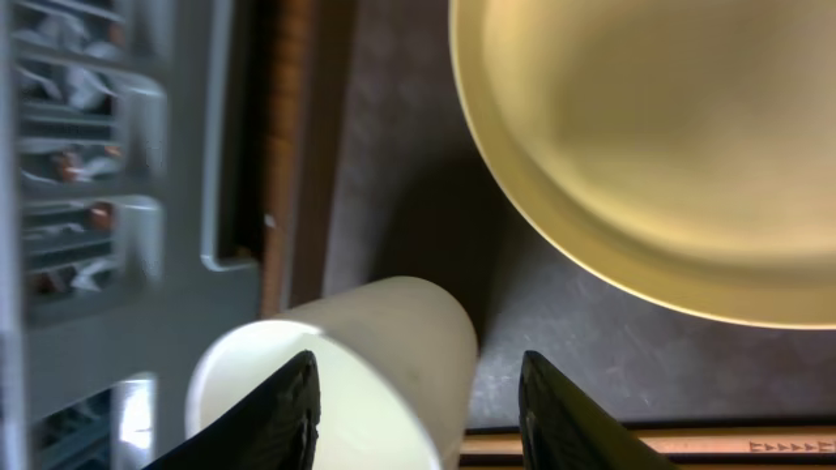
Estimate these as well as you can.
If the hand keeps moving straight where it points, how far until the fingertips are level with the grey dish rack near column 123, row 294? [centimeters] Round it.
~5 centimeters
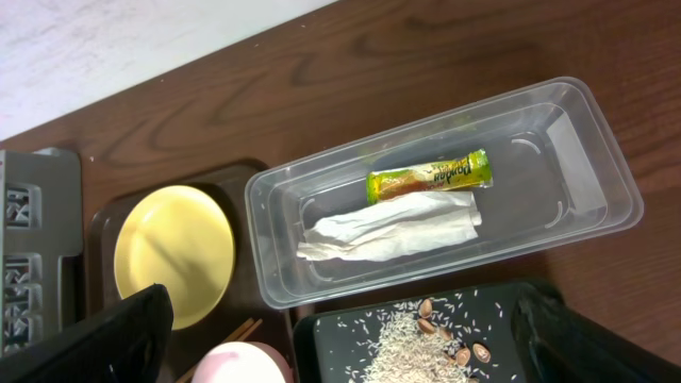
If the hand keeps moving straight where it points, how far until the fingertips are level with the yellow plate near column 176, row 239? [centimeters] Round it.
~33 centimeters
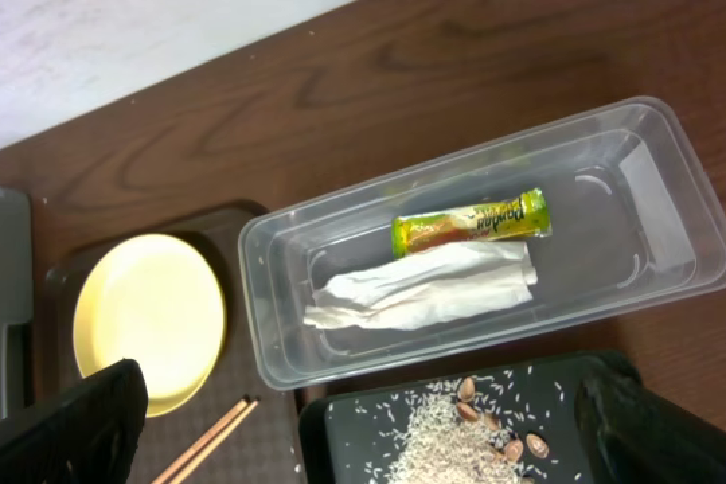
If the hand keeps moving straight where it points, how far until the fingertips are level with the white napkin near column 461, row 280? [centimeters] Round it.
~24 centimeters
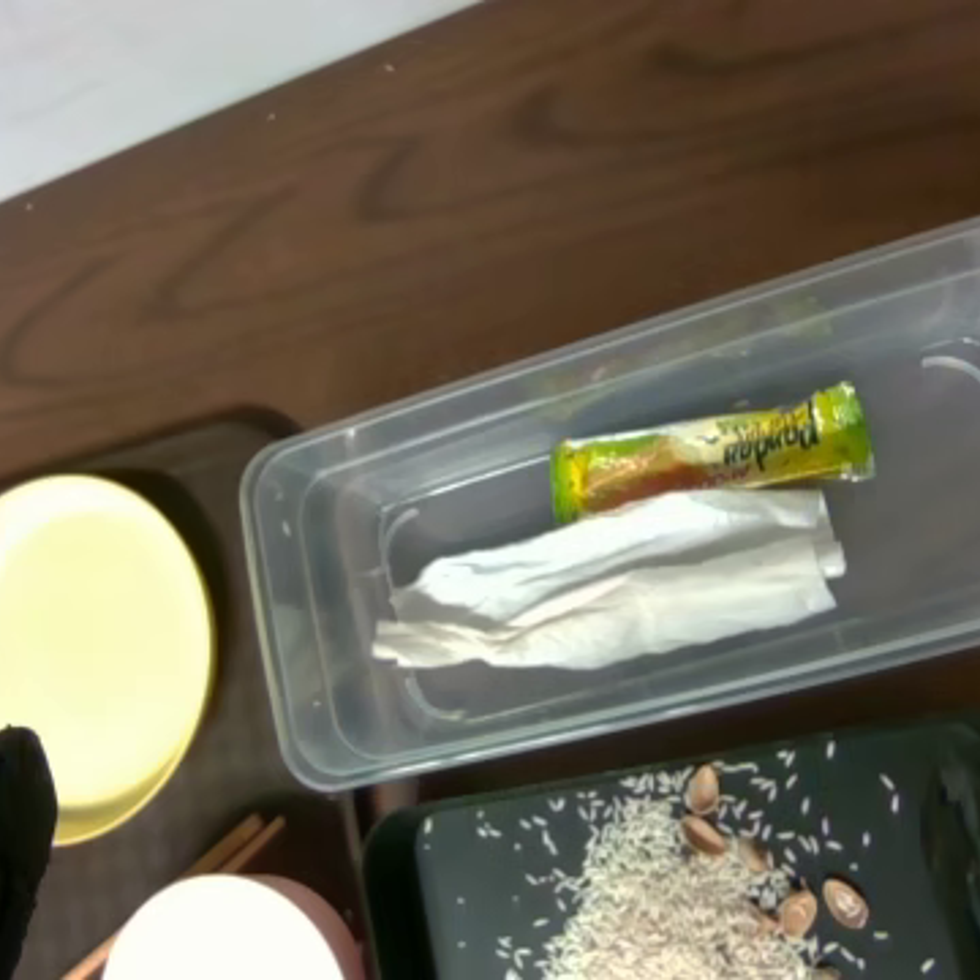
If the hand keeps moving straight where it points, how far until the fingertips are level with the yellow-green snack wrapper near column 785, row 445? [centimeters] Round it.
~27 centimeters
